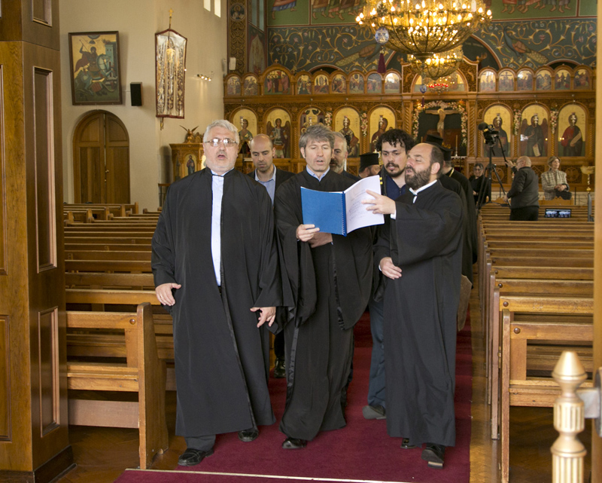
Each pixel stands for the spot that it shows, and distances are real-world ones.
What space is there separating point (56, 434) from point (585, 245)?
4.58 meters

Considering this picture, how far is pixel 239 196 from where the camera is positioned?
3.74m

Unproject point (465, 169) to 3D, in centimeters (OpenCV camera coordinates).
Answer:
(447, -194, 1842)

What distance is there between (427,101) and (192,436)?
1628cm

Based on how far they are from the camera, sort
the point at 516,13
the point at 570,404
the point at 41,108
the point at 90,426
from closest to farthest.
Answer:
1. the point at 570,404
2. the point at 41,108
3. the point at 90,426
4. the point at 516,13

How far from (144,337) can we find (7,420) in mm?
766

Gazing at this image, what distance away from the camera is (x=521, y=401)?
3.41 metres

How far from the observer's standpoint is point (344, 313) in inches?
153

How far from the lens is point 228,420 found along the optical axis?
12.0 ft

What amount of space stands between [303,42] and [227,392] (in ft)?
65.0

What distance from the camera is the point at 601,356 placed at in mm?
2076

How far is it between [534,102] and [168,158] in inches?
388

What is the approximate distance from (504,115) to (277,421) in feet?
52.3

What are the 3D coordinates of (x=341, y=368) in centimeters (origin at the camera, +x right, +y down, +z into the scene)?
(23, 74, 394)

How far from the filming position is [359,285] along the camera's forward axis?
395cm

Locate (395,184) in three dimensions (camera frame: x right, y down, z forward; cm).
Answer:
(64, -39, 457)

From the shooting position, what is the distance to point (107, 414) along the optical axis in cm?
379

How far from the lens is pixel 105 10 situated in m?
15.0

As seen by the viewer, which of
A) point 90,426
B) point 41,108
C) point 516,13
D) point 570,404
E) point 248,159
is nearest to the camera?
point 570,404

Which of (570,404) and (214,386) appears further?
(214,386)

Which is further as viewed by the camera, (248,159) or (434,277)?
(248,159)

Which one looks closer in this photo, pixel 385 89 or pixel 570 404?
pixel 570 404

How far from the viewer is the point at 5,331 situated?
334 cm
